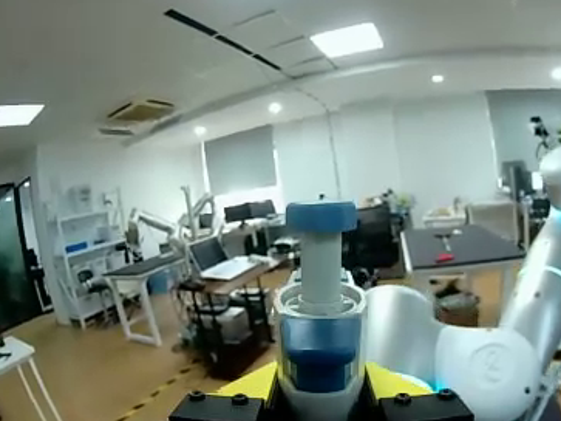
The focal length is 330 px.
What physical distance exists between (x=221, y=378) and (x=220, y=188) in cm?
458.1

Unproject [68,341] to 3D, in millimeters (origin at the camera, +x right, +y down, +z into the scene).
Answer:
(-2624, 1477, 3147)

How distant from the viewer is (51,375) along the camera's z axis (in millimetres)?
2290

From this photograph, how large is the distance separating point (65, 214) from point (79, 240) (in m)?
0.438

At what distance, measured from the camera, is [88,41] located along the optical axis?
1.950m

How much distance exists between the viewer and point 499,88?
13.522 ft

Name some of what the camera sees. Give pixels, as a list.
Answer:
- pipette (319, 305)

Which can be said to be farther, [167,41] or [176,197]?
[176,197]

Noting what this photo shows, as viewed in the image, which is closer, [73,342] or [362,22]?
[362,22]

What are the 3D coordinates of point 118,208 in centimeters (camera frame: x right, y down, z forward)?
(-255.2, -8.3, 471.6)

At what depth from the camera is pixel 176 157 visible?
615.0cm

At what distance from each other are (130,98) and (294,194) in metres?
3.278

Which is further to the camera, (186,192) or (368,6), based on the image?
(186,192)

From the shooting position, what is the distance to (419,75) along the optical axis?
372.5 centimetres

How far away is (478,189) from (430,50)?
2468mm

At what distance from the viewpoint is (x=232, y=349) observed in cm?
252.6

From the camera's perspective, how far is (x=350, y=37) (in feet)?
8.809

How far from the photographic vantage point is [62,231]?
3.926 metres
